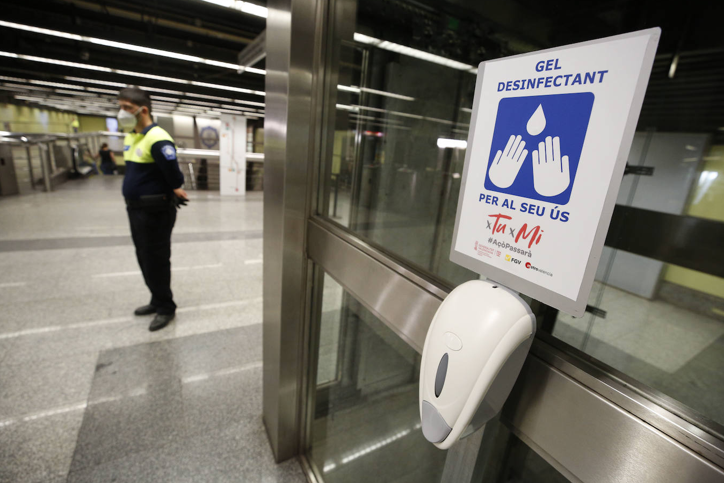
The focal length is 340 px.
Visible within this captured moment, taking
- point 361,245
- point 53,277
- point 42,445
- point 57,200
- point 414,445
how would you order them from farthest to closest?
point 57,200, point 53,277, point 42,445, point 414,445, point 361,245

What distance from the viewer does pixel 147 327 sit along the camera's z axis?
8.62 feet

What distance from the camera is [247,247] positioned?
457cm

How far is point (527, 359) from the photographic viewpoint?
531 mm

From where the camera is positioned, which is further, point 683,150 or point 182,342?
point 182,342

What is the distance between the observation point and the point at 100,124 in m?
25.8

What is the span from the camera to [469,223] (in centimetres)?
52

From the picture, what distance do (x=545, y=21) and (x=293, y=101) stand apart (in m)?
0.81

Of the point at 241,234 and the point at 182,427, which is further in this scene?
the point at 241,234

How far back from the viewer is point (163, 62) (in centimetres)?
789

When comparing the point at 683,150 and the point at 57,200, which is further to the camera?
the point at 57,200

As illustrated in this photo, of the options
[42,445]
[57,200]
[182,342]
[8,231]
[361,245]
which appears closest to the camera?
[361,245]

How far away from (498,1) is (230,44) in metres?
7.06

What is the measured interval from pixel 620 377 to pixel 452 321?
9.3 inches

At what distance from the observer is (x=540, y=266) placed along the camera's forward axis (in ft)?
1.40

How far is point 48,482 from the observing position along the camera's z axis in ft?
4.75

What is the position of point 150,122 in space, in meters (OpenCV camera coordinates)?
(-1.40, -0.78, 2.24)

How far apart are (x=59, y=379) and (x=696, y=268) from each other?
135 inches

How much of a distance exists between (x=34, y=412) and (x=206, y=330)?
1.03 m

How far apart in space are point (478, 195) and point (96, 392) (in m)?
2.45

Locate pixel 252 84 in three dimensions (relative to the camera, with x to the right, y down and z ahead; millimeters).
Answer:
(-3084, -4413, 9520)

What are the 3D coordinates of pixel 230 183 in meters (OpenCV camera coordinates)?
(-3.24, -1.42, 8.29)

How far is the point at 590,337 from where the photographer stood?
5.57ft
